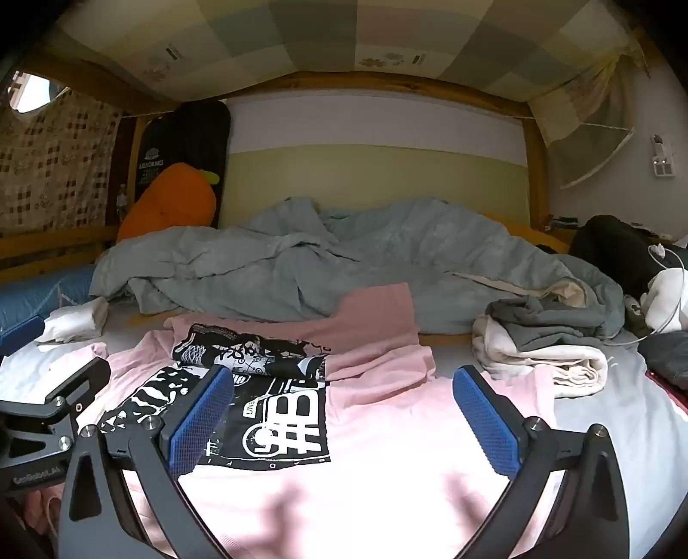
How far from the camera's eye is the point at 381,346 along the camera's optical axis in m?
0.346

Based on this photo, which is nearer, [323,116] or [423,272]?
[423,272]

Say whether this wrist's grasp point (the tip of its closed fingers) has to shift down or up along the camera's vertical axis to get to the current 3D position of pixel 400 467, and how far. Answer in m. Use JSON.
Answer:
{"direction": "down", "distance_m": 0.094}

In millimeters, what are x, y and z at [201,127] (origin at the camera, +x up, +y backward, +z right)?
(711, -869, -621)

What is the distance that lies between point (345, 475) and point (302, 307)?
389 millimetres

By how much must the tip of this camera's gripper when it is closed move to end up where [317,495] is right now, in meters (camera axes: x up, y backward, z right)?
(-0.103, -0.010, -0.019)

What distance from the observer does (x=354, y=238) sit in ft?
2.664

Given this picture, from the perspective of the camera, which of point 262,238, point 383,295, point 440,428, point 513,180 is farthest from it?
point 513,180

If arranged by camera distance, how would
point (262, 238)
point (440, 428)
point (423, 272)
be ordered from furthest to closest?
point (262, 238)
point (423, 272)
point (440, 428)

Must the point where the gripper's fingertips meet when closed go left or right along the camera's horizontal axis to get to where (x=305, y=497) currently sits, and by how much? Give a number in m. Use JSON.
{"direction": "left", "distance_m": 0.027}

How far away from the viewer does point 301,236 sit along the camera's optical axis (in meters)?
0.658

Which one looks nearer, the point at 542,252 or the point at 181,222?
the point at 542,252

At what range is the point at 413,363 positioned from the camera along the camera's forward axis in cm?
29.2

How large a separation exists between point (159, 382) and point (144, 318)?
0.303 m

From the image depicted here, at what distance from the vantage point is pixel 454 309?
17.85 inches

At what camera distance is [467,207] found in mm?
1023

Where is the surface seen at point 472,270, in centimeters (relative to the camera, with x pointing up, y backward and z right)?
(4.5, -57.3, 30.3)

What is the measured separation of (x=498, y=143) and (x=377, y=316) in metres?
1.126

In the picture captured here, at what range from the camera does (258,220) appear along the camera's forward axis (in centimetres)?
90.6

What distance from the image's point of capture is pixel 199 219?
35.18 inches

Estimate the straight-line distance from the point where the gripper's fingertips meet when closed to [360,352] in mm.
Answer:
211

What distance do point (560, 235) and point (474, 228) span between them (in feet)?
1.840

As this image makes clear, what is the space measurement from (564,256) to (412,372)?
2.157 ft

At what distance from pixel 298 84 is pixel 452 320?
1092mm

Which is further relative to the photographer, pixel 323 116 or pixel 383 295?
pixel 323 116

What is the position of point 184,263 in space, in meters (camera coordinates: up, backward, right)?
(0.072, -0.618, -0.431)

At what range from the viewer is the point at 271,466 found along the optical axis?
0.166 meters
